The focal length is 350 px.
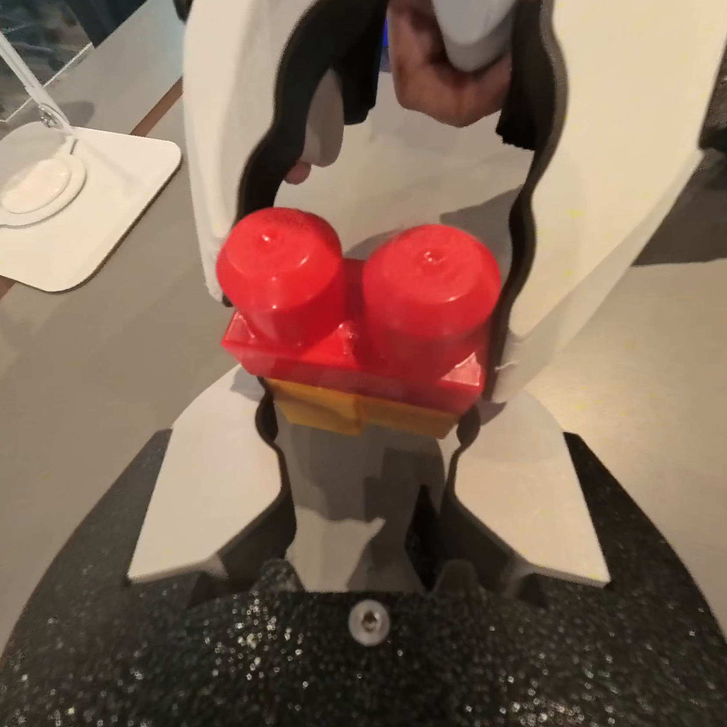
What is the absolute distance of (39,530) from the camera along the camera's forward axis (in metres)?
0.191

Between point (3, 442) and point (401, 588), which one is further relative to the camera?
point (3, 442)

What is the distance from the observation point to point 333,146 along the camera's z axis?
0.382ft

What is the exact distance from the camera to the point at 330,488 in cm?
17.9

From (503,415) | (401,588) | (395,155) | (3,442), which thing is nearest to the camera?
(503,415)

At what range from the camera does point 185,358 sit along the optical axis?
0.746ft

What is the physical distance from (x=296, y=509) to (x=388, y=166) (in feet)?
0.830

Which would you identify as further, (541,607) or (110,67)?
(110,67)

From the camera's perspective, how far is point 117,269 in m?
0.271

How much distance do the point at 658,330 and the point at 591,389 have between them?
0.170 feet

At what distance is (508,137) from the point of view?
0.101m

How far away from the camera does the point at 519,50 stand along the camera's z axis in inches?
2.93

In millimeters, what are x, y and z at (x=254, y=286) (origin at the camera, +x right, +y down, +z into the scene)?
(-21, -14, 69)

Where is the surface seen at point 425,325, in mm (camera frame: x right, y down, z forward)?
(11, -7, 64)

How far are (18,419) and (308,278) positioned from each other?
268mm

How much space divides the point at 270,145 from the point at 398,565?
167 millimetres

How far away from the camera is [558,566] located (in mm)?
59

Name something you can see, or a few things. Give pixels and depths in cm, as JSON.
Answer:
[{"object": "yellow block", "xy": [364, 409], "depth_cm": 10.5}, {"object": "red two-stud block", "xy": [355, 306], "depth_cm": 8.5}]
